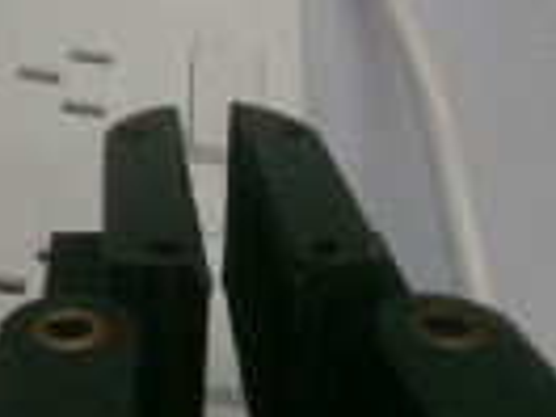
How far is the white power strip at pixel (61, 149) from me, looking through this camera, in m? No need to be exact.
Approx. 0.16 m
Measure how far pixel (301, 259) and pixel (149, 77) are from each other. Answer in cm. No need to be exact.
Approx. 10 cm
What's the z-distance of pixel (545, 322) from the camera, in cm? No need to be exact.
Approx. 19 cm
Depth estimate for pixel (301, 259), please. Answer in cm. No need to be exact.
Approx. 8 cm
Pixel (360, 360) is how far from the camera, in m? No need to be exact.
Approx. 0.08 m
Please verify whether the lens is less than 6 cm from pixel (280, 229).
No
